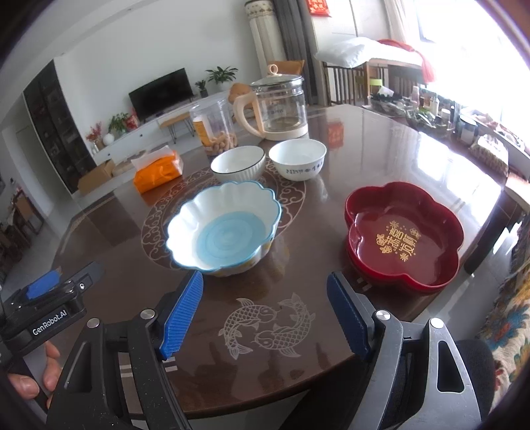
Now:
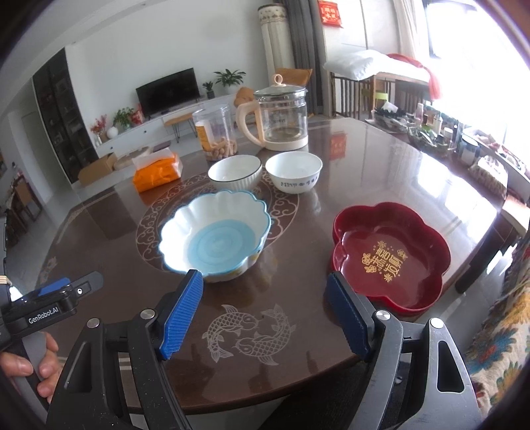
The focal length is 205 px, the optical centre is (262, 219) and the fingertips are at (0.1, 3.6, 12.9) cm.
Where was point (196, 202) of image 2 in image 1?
[201, 196]
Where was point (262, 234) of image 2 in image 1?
[273, 222]
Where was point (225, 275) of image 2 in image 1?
[237, 267]
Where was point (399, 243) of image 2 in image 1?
[411, 223]
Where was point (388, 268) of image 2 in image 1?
[403, 247]
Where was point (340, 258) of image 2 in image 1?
[355, 240]
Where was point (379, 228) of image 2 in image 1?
[389, 208]
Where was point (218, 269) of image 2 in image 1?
[230, 261]
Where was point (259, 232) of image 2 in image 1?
[268, 221]
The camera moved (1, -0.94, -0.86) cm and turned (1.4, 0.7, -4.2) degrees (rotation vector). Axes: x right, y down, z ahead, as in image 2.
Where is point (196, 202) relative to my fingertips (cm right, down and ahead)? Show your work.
Same point in image 1: (201, 196)
Lens distortion: small
Corrected for the turn = (201, 196) rotated by (-1.4, -0.7, 4.2) degrees = (200, 196)
Shift in y = 196 − 202 = -6 px, too small to triangulate
Depth ≈ 35.3 cm
Right of the camera ≈ -11.7 cm
Down from the camera ≈ -2.9 cm
From the fingertips = (right, down, depth) − fingertips = (-11.7, -2.9, 35.3) − (0.1, 3.6, 12.9) = (-11.8, -6.5, 22.4) cm
Between the fingers? no
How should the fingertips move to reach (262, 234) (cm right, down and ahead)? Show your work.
Same point in image 1: (273, 222)
Lens distortion: small
Corrected for the turn = (273, 222) rotated by (-1.4, -0.7, 4.2) degrees = (270, 228)
Shift in x = 270 − 262 = 8 px, too small to triangulate
Depth ≈ 30.3 cm
Right of the camera = (x − centre x) × depth ÷ focal length = (262 − 262) × 30.3 ÷ 205 = 0.0 cm
Down from the camera = (y − centre y) × depth ÷ focal length = (234 − 219) × 30.3 ÷ 205 = 2.2 cm
From the fingertips = (right, down, depth) − fingertips = (0.0, 2.2, 30.3) − (0.1, 3.6, 12.9) = (-0.1, -1.4, 17.4) cm
Between the fingers? no
